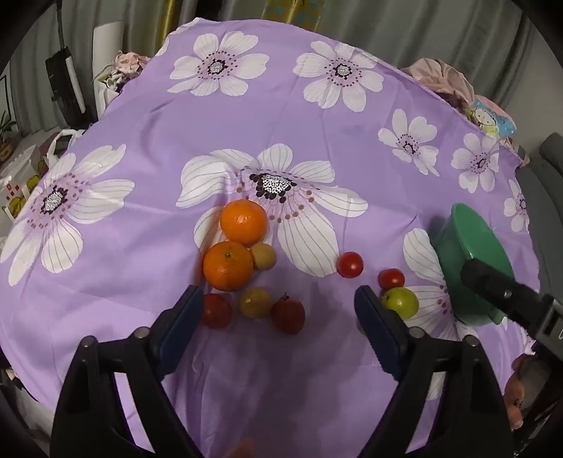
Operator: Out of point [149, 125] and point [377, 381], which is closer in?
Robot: point [377, 381]
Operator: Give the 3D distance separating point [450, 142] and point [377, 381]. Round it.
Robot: 0.73 meters
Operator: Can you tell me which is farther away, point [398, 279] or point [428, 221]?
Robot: point [428, 221]
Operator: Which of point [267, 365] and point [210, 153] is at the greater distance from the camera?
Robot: point [210, 153]
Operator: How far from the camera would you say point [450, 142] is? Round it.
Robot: 0.50 meters
